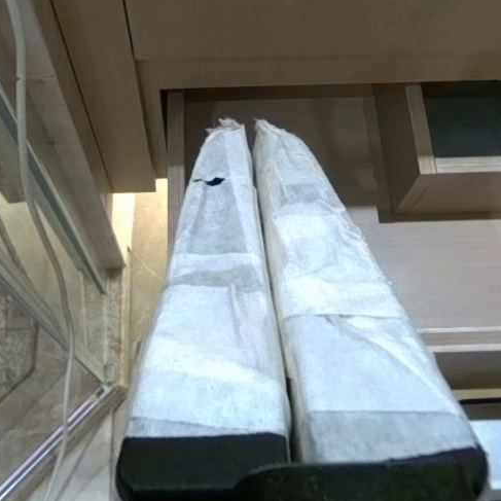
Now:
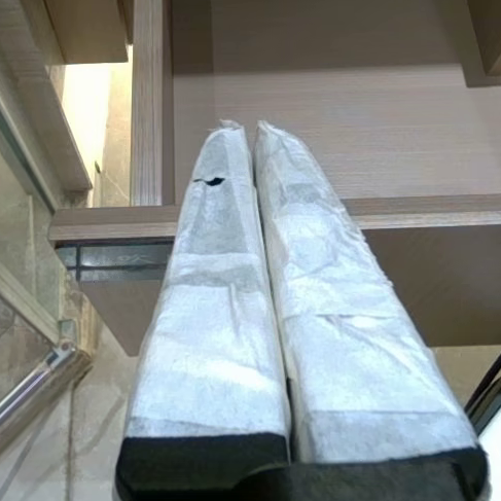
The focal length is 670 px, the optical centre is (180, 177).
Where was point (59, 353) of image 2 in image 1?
[105, 388]
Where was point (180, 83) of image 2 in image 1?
hidden
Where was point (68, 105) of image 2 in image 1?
[114, 219]
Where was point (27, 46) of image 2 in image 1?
[95, 198]
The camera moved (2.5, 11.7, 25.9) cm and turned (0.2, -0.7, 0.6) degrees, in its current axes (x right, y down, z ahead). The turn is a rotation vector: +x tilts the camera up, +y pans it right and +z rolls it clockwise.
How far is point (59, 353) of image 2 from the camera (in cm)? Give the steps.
Same point in image 1: (105, 388)
Lens distortion: small
Corrected for the turn = (105, 388) rotated by (-0.2, 0.7, -0.6) degrees = (115, 391)
Disparity in x = 115 - 59 = 56 px
Pixels from centre = 115 - 180 = -65 px
Depth = (focal length * move right - pixels from centre * move ahead) / disparity = (670 * 2.5 - (-65) * 25.9) / 56 = (1675 - (-1683.5)) / 56 = 3358.5 / 56 = 60.0 cm
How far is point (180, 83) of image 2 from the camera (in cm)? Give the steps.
Same point in image 1: hidden, so can't triangulate
Estimated depth ~ 49.6 cm
